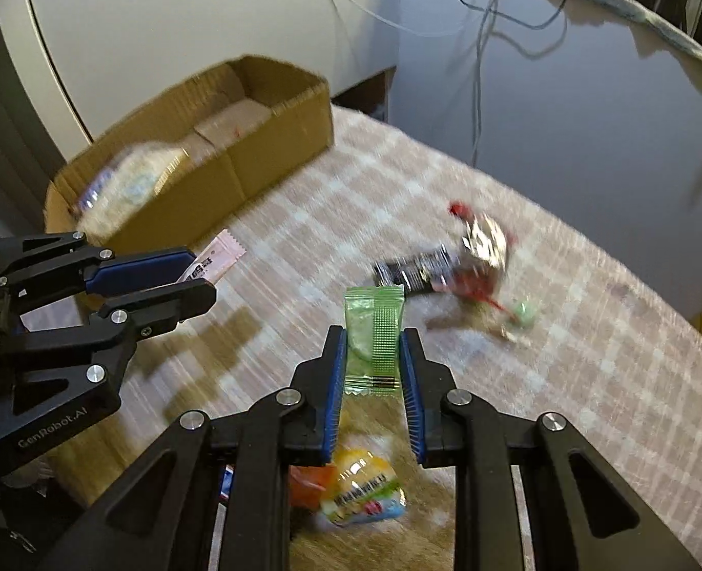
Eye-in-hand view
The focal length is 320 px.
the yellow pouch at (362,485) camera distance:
0.132 m
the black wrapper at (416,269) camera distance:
0.195 m
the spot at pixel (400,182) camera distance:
0.241 m
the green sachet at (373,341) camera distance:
0.128 m
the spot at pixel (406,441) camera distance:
0.156 m
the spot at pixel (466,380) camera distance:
0.169 m
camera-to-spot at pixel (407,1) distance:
0.448 m
